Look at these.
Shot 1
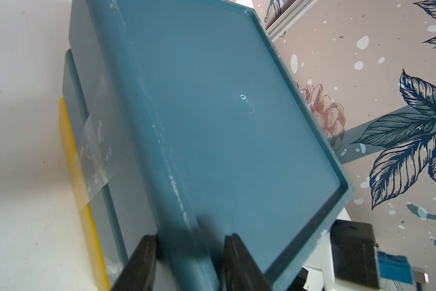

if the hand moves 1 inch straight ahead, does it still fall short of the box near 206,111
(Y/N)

Y

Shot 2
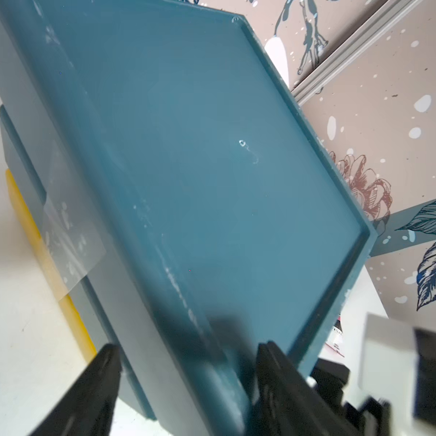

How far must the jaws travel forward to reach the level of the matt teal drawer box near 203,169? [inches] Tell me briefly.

Something like 2.4 inches.

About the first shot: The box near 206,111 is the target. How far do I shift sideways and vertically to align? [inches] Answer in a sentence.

Jog 0.4 inches to the right and 1.4 inches up.

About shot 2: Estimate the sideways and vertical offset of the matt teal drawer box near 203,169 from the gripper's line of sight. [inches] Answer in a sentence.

Jog 0.3 inches to the right and 1.9 inches up.

